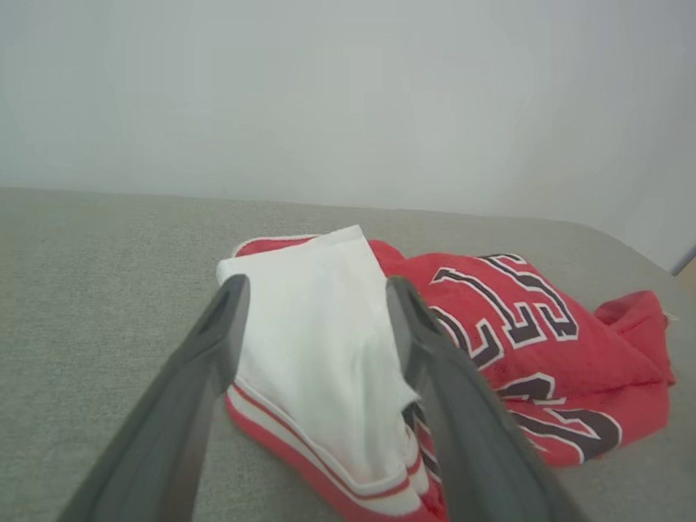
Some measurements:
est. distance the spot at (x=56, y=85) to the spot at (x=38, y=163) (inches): 4.2
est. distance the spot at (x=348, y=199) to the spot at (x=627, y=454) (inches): 18.4
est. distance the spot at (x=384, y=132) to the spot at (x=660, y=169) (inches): 28.2
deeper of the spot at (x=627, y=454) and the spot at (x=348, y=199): spot at (x=348, y=199)
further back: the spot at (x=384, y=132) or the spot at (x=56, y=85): spot at (x=384, y=132)
